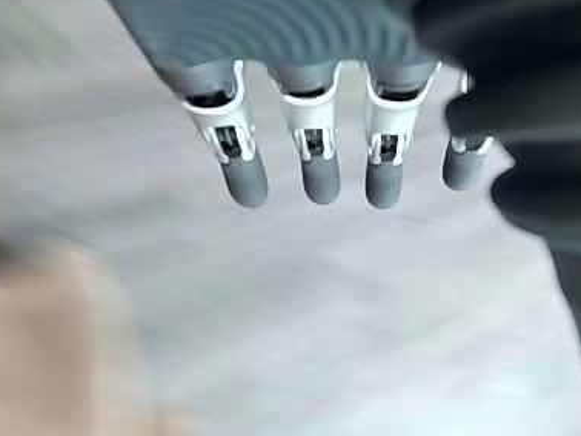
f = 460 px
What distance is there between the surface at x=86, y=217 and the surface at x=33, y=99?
Around 14.3 centimetres.
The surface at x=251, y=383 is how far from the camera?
Around 77.1 centimetres.
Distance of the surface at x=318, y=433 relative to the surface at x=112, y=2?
Around 90.8 centimetres.
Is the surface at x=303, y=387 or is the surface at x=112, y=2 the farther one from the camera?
The surface at x=303, y=387.
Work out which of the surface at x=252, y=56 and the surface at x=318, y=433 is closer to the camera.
The surface at x=252, y=56.
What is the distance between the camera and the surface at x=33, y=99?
Around 56.0 centimetres.
